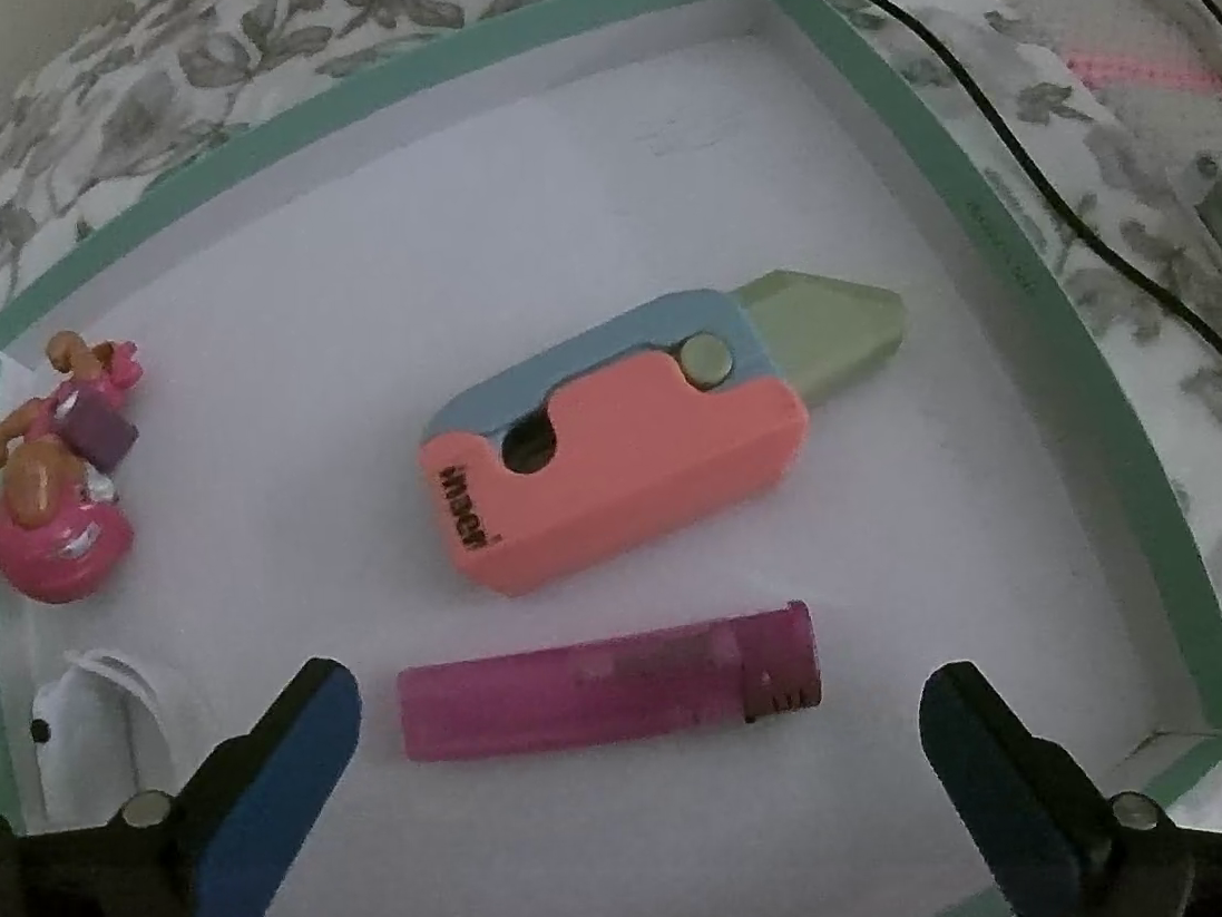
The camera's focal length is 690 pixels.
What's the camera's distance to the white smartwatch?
roughly 5.1 in

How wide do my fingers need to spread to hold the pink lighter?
roughly 0.8 in

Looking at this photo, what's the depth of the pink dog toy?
roughly 5.0 in

